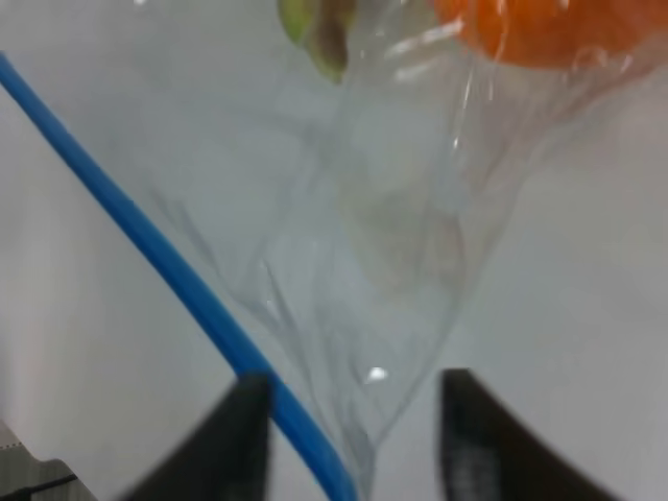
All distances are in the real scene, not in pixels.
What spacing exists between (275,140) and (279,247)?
5.4 centimetres

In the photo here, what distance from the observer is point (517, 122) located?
0.23m

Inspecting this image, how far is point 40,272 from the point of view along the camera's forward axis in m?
0.47

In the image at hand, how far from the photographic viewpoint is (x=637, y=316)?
0.670ft

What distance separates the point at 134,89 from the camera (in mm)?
400

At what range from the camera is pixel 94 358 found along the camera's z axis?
42.0cm

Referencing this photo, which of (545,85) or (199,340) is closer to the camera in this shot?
(545,85)

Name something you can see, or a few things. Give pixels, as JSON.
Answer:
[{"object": "strip", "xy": [158, 262]}]

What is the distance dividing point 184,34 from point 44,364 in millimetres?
261

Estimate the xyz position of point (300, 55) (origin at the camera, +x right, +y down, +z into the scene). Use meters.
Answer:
(-0.015, -0.096, 0.304)

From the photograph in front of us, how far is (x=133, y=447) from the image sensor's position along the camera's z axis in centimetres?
39.1

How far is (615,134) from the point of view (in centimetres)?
20.8

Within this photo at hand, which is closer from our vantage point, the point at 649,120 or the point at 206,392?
the point at 649,120

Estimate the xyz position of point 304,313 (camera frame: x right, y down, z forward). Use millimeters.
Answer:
(-13, 28, 300)

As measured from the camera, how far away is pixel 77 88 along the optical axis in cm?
44.0

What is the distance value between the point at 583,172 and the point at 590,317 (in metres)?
0.05

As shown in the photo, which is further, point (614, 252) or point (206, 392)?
point (206, 392)

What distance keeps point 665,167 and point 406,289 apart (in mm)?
107
